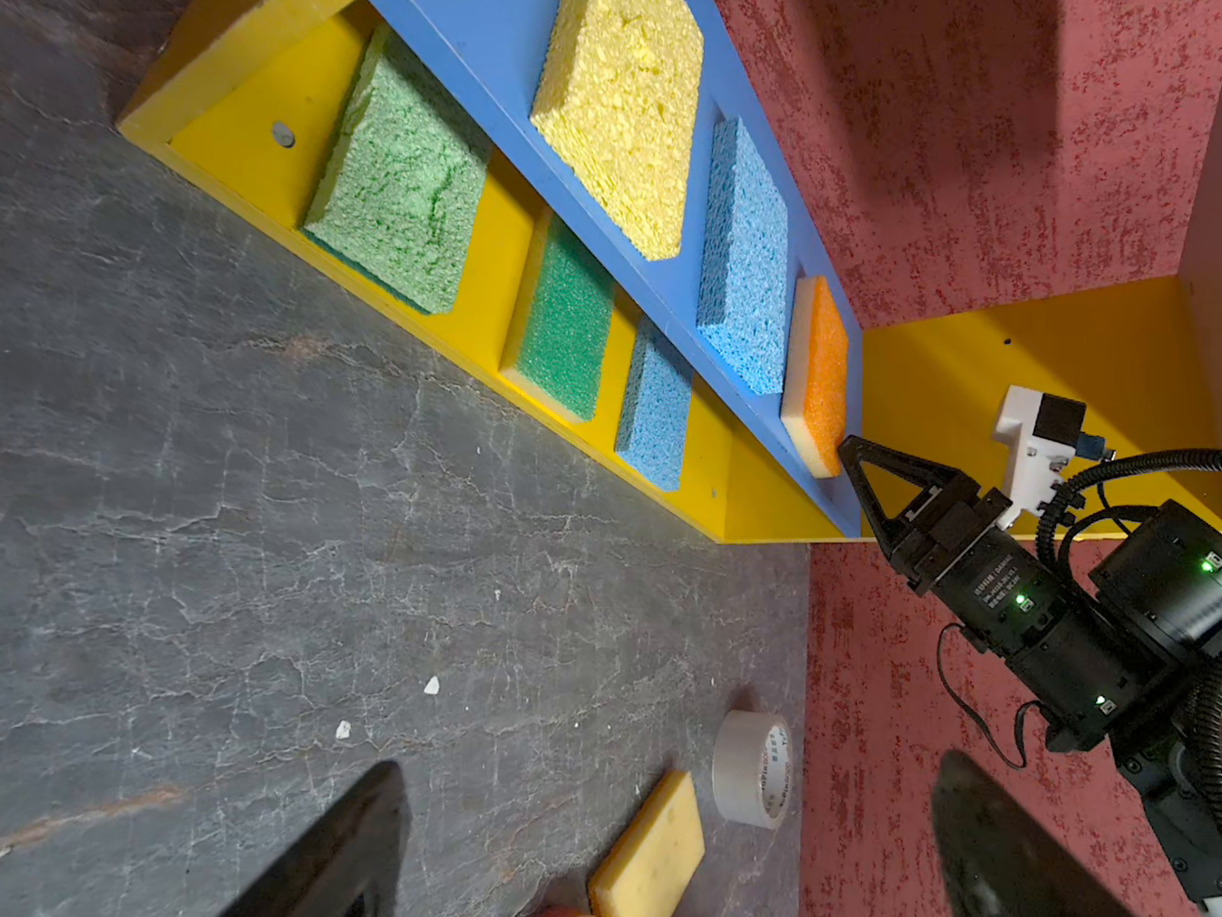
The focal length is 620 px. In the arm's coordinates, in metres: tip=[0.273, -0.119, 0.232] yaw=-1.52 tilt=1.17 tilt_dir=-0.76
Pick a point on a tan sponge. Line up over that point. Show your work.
Tan sponge: at (614, 107)
Spot straight below the gripper: (78, 688)
Error right in the image ≈ 0.068 m
Error up in the image ≈ 0.188 m
Image right, in the arm's axes = (cos(yaw), sin(yaw)) = (cos(-1.52), sin(-1.52)) = (0.051, -0.999)
Image up, in the arm's axes = (-sin(yaw), cos(yaw)) = (0.999, 0.051)
Move = error right * image right + error up * image up = 0.068 * (0.051, -0.999) + 0.188 * (0.999, 0.051) = (0.191, -0.058) m
New position = tip + move = (0.273, -0.119) + (0.191, -0.058) = (0.464, -0.177) m
Distance to move = sqrt(0.191^2 + (-0.058)^2) = 0.200 m
Lined up before the move (within 0.02 m)? 0.200 >= 0.02, so no
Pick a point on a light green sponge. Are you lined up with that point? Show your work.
Light green sponge: at (401, 186)
Spot straight below the gripper: (78, 688)
Error right in the image ≈ 0.072 m
Error up in the image ≈ 0.205 m
Image right, in the arm's axes = (cos(yaw), sin(yaw)) = (cos(-1.52), sin(-1.52)) = (0.051, -0.999)
Image up, in the arm's axes = (-sin(yaw), cos(yaw)) = (0.999, 0.051)
Move = error right * image right + error up * image up = 0.072 * (0.051, -0.999) + 0.205 * (0.999, 0.051) = (0.208, -0.061) m
New position = tip + move = (0.273, -0.119) + (0.208, -0.061) = (0.481, -0.180) m
Distance to move = sqrt(0.208^2 + (-0.061)^2) = 0.217 m
Lined up (within 0.02 m)? 0.217 >= 0.02, so no
